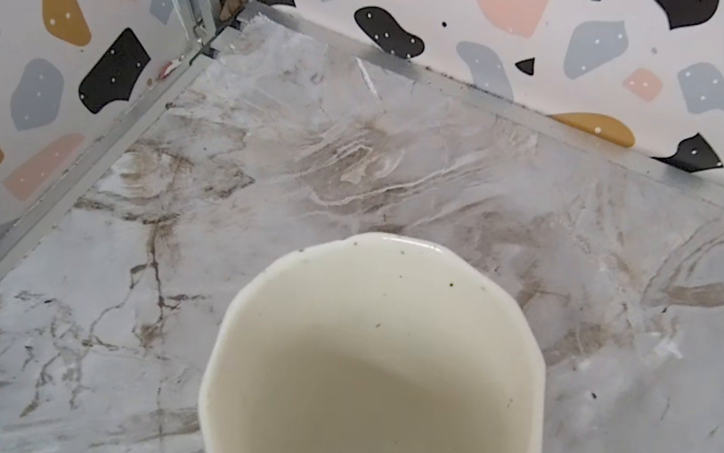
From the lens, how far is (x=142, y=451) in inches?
9.66

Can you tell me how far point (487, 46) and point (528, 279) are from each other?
0.461 feet

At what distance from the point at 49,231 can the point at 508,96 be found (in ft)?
0.877

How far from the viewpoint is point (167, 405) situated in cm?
25.7

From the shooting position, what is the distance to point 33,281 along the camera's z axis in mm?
297

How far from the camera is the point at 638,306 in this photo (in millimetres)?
276

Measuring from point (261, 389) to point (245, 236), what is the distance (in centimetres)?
15.6

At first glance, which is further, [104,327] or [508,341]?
[104,327]

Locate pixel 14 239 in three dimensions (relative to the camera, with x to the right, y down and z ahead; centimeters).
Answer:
(-19.7, 1.0, 35.8)

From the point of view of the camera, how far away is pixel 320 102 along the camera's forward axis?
36.3cm

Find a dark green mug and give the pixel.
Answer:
(370, 403)

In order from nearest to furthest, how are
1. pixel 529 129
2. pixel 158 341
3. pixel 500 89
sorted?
1. pixel 158 341
2. pixel 529 129
3. pixel 500 89

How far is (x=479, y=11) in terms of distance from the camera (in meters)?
0.347

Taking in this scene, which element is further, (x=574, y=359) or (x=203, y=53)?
(x=203, y=53)

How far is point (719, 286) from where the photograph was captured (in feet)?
0.922

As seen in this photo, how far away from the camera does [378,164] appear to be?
1.097 feet

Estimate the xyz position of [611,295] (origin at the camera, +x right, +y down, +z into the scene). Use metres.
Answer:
(0.121, 0.032, 0.280)
